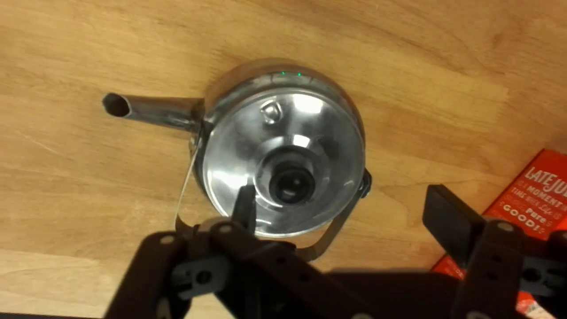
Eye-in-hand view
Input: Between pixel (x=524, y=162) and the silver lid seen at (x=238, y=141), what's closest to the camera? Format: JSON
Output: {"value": "silver lid seen at (x=238, y=141)"}
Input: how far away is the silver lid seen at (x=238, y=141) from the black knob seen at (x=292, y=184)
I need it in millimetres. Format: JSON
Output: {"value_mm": 35}
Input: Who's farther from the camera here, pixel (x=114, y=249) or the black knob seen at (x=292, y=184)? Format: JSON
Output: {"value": "pixel (x=114, y=249)"}
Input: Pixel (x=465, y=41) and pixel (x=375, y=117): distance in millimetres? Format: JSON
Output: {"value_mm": 88}
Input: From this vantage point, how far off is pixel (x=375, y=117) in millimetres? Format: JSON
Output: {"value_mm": 268}
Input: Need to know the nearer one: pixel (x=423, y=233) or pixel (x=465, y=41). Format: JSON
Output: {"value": "pixel (x=465, y=41)"}
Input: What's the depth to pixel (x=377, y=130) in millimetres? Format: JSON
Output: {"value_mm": 273}
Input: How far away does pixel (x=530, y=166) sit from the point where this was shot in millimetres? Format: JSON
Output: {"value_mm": 311}
